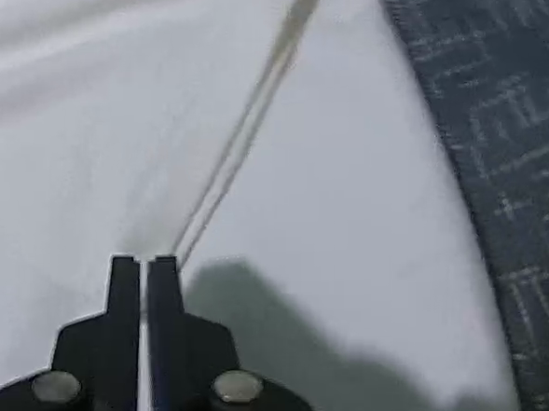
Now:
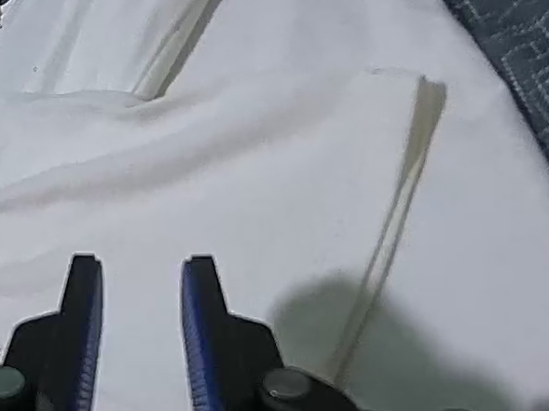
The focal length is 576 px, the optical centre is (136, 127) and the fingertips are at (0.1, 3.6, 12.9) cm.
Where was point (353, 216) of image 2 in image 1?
[219, 87]
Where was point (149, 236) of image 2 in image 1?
[7, 96]
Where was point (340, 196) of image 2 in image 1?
[207, 66]
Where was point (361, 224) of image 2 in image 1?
[226, 95]
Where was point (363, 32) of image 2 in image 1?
out of view
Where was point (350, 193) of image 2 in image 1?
[218, 65]
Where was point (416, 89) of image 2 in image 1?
out of view
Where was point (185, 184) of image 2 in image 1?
[46, 46]
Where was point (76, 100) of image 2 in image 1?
out of view
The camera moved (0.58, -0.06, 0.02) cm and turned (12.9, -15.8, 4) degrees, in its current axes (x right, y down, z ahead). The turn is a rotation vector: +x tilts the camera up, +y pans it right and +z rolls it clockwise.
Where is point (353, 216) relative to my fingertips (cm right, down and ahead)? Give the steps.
Same point in image 1: (219, 87)
Lens distortion: too large to triangulate
Depth by eye ~ 12.8 cm
Right of the camera ~ 5.1 cm
Down from the camera ~ 2.1 cm
Offset = (right, down, depth) - fingertips = (5.1, 2.1, 12.8) - (0.1, 3.6, 12.9) = (5.0, -1.5, -0.1) cm
Between the fingers? no
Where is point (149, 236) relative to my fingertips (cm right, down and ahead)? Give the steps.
Same point in image 1: (7, 96)
Lens distortion: too large to triangulate
Depth by eye ~ 19.0 cm
Right of the camera = (x - centre x) * depth / focal length = (149 - 136) * 19.0 / 576 = 0.4 cm
Down from the camera = (y - centre y) * depth / focal length = (236 - 127) * 19.0 / 576 = 3.6 cm
Offset = (right, down, depth) - fingertips = (0.4, 3.6, 19.0) - (0.1, 3.6, 12.9) = (0.3, 0.0, 6.1) cm
Between the fingers? no
